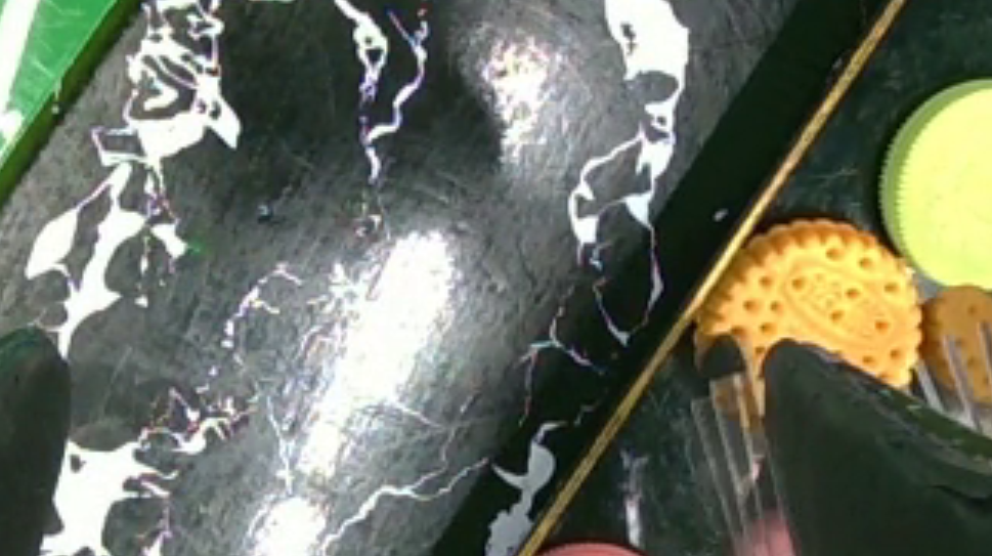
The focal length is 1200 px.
Q1. If this photo were flipped top to bottom, which half would the orange flower cookie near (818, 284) appear in, right or left?
A1. right

Q2. For the orange flower cookie to be kept by the crop, which half of the frame should be trimmed off, right or left?
A2. left

